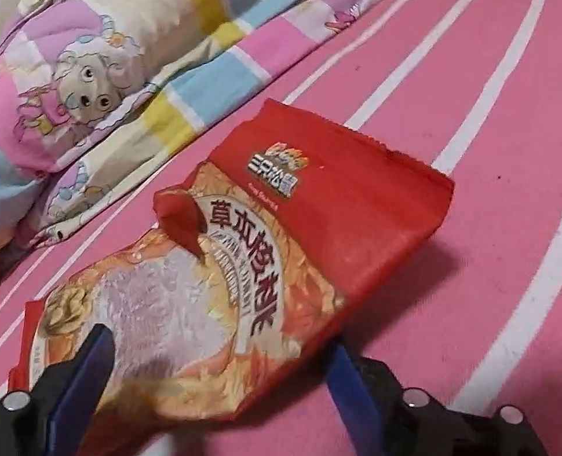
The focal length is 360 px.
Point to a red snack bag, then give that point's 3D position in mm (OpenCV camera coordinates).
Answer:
(226, 286), at (-20, 22, 132)

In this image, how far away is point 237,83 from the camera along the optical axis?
0.901ft

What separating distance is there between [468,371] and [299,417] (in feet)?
0.18

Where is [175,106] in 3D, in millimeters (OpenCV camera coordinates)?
(-84, -101, 273)

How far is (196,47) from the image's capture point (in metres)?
0.29

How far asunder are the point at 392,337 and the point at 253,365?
0.152ft

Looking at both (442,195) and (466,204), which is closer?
(442,195)

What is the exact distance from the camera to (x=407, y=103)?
0.18 meters

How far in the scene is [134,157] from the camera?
273 mm

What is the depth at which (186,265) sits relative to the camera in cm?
15.6

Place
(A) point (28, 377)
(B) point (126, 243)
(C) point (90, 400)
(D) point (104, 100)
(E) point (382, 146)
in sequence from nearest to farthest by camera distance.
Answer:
1. (C) point (90, 400)
2. (E) point (382, 146)
3. (A) point (28, 377)
4. (B) point (126, 243)
5. (D) point (104, 100)

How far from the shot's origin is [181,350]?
0.12 meters

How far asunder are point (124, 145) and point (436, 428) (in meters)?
0.29

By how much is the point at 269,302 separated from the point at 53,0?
45.4 cm

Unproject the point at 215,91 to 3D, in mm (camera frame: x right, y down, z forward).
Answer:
(-50, -113, 274)

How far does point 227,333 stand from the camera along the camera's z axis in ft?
0.39

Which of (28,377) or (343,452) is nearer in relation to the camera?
(343,452)

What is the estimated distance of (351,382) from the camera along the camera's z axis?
0.09m
